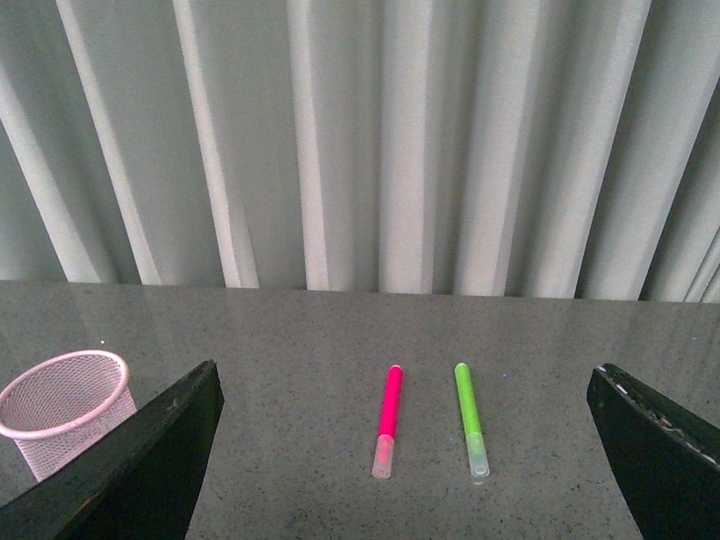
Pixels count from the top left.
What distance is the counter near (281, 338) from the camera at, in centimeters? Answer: 56.1 cm
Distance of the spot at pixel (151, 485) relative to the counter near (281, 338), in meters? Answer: 0.493 m
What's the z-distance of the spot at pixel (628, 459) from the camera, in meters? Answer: 0.086 m
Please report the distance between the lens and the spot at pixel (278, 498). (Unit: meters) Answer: 0.369 m
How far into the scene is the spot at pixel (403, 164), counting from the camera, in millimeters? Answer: 563 mm
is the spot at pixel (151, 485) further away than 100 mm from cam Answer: no
